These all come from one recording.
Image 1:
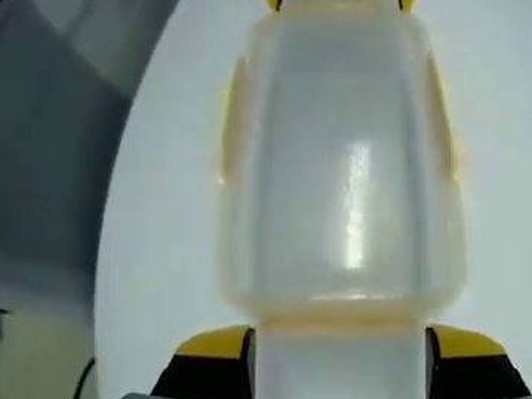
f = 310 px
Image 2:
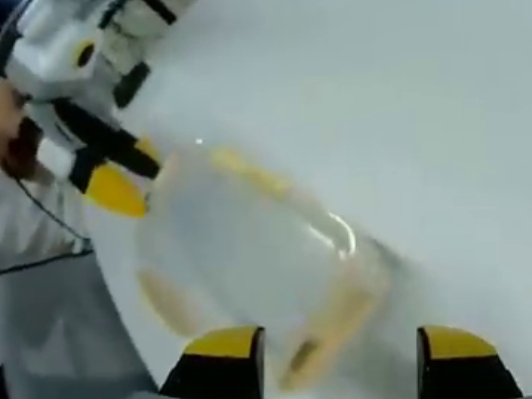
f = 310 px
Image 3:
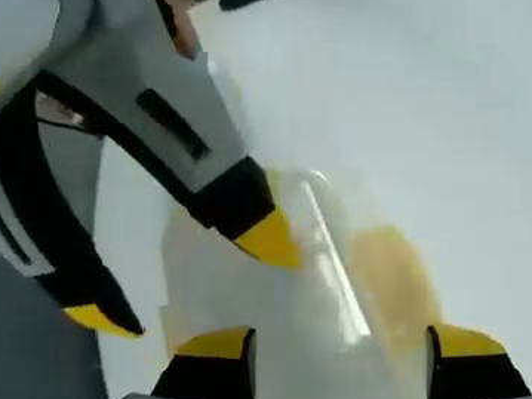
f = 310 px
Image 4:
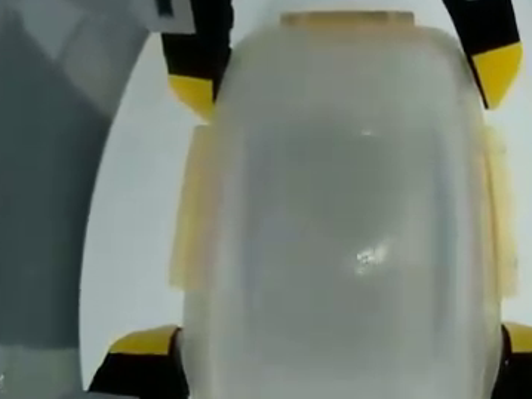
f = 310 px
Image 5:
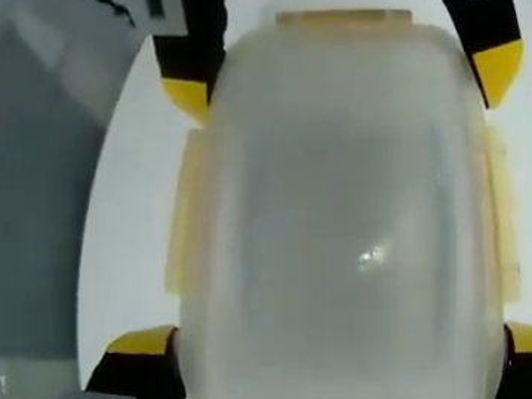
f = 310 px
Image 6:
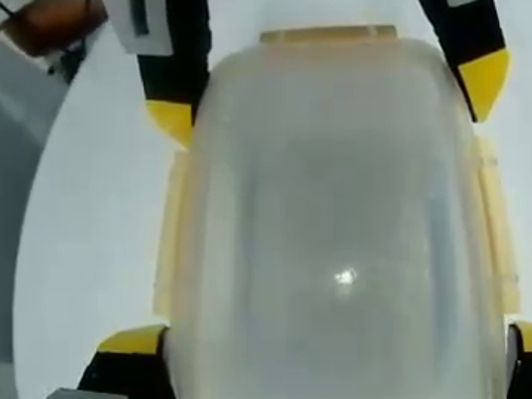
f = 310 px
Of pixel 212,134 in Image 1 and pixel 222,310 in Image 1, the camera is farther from pixel 212,134 in Image 1.
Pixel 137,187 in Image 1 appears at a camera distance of 24.4 cm.
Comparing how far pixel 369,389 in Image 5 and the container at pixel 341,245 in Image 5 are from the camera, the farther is the container at pixel 341,245 in Image 5.
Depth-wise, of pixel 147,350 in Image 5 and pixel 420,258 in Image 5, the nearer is pixel 147,350 in Image 5.
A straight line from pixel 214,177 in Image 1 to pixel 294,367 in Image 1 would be 14.0 cm long.
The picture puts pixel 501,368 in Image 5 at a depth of 7.1 cm.
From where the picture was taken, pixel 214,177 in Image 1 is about 22.7 cm away.
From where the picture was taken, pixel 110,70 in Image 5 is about 25.4 cm away.
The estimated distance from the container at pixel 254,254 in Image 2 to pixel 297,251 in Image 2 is 4.1 cm.
